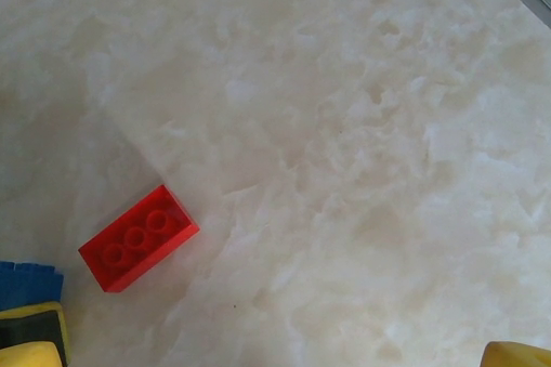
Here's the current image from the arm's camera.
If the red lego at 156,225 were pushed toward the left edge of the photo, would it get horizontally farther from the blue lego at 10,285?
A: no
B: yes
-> A: no
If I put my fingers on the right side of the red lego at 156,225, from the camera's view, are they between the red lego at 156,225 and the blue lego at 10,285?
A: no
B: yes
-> A: no
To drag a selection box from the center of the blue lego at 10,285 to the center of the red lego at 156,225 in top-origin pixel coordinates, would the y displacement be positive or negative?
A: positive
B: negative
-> B: negative
